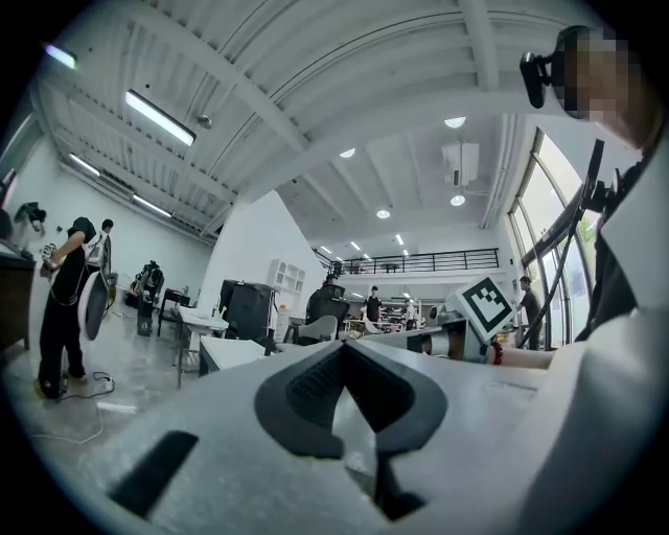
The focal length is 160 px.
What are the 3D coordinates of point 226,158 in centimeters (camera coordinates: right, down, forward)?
(-151.9, -141.3, 163.2)

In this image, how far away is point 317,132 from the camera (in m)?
1.43

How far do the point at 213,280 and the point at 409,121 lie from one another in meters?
3.10

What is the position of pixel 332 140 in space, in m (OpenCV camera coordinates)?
(-0.064, -1.266, 1.395)

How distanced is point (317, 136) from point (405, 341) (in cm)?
201.0

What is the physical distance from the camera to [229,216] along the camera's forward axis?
2.37 meters

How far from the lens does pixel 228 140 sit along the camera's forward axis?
4.609 ft

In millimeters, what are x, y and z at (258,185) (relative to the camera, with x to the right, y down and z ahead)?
(-1130, -1092, 1958)

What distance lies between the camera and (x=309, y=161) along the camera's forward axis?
1544 millimetres

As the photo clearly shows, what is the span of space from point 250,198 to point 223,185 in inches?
25.21

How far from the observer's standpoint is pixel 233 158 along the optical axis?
165.1 centimetres

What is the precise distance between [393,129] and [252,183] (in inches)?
78.63

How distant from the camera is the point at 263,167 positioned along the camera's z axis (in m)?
1.85

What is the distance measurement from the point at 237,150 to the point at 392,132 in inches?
72.34

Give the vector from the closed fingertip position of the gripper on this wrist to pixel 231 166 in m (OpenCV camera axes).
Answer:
(-1.517, -1.408, 1.657)

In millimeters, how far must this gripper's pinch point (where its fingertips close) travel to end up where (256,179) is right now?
2589

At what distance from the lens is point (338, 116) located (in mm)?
1256

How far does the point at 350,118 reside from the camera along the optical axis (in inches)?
50.03

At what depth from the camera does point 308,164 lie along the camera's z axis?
1.58 m

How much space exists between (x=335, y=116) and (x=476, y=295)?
1895mm
